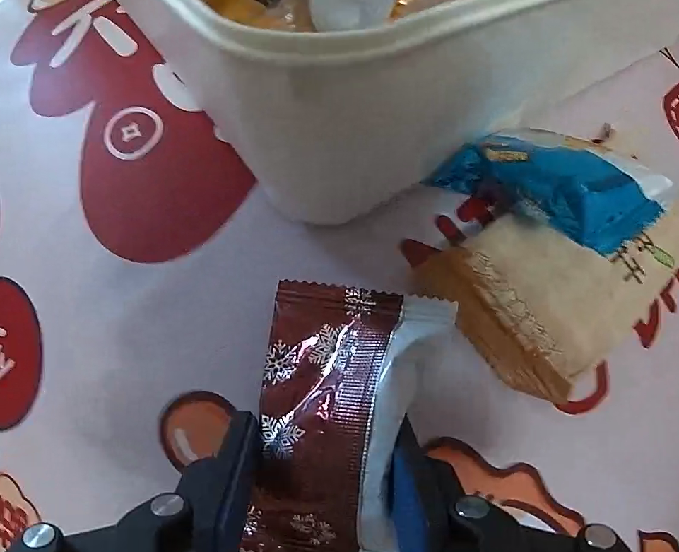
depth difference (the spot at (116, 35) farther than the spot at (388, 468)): 3 in
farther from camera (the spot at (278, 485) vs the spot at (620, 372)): The spot at (620, 372)
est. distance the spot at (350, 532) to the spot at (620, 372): 4 in
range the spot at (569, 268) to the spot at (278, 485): 4 in
